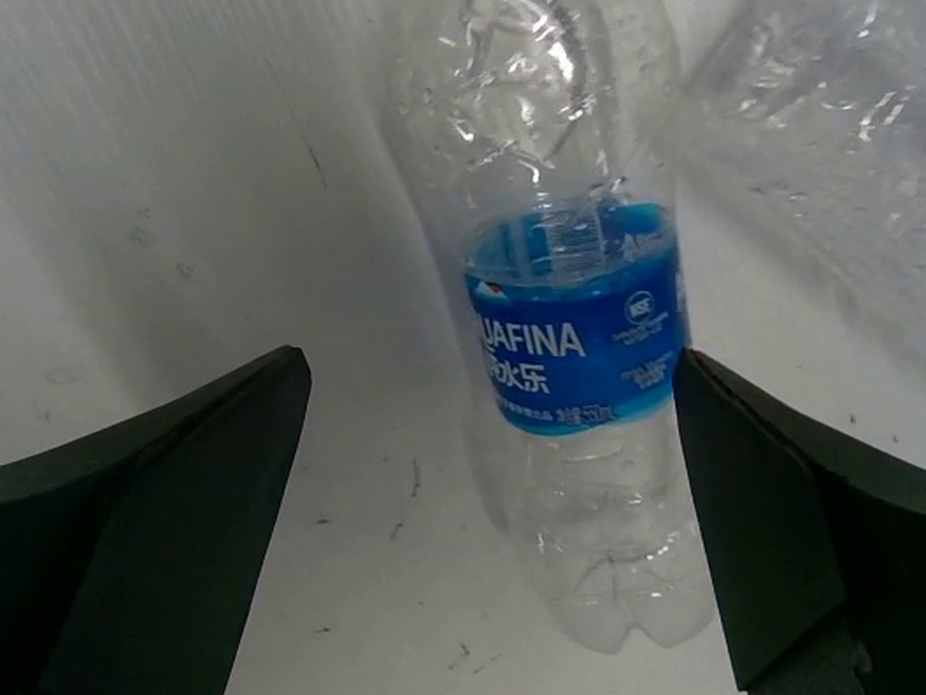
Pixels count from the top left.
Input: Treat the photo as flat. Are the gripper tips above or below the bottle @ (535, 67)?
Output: Below.
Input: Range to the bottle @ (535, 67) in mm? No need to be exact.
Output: Approximately 194 mm.
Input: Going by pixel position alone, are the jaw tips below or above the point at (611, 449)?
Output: Above.
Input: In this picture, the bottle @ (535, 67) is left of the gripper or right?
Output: Right!
